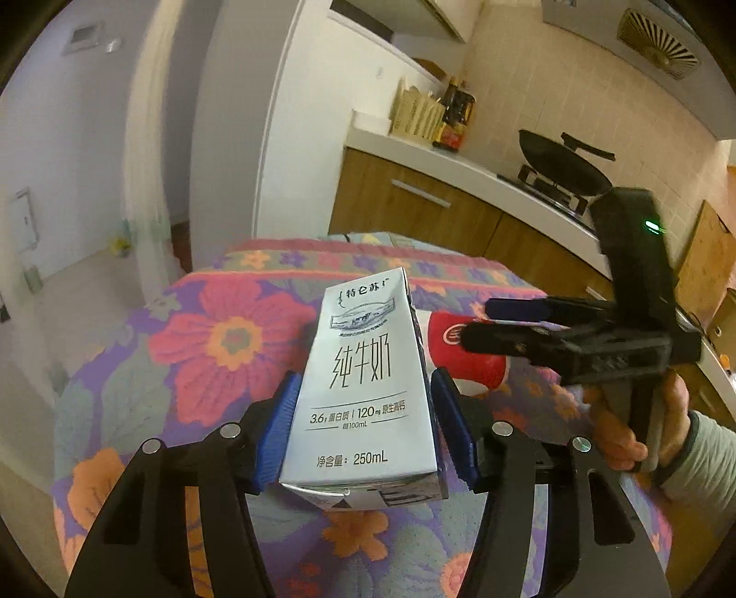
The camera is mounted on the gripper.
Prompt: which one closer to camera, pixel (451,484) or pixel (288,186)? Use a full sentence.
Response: Comparing pixel (451,484) with pixel (288,186), the nearer to the camera is pixel (451,484).

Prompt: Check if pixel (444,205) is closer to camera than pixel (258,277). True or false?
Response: False

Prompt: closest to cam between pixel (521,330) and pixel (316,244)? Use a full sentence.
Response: Of pixel (521,330) and pixel (316,244), the camera is closer to pixel (521,330).

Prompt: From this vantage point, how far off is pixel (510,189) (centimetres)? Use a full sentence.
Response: From where the picture was taken, pixel (510,189) is about 45.8 cm away.

